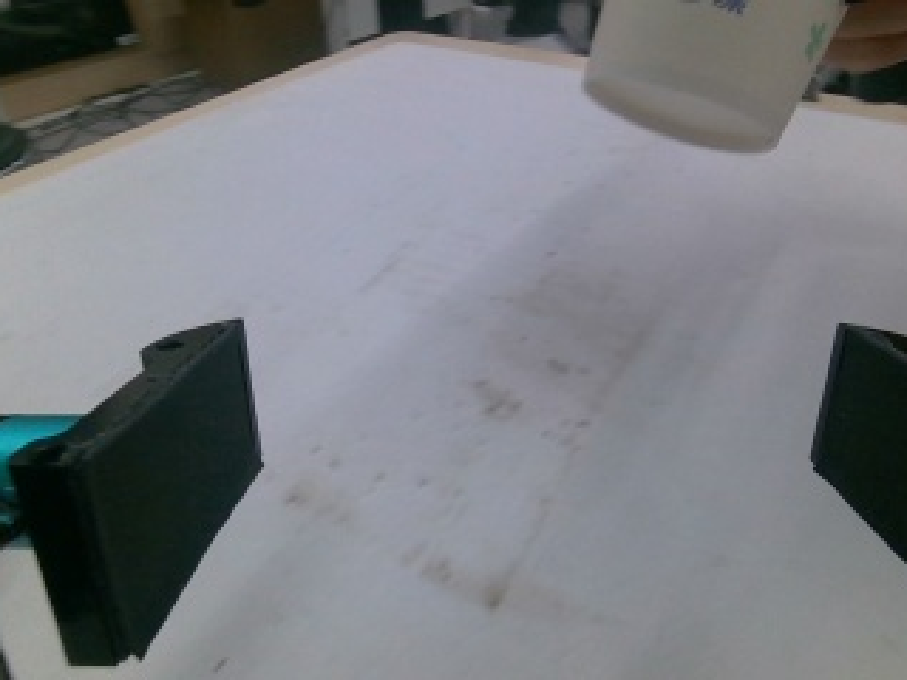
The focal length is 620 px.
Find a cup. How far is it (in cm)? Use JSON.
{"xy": [701, 63], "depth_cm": 14.1}
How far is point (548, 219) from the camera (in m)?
0.335
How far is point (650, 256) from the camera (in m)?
0.307
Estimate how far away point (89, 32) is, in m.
2.168
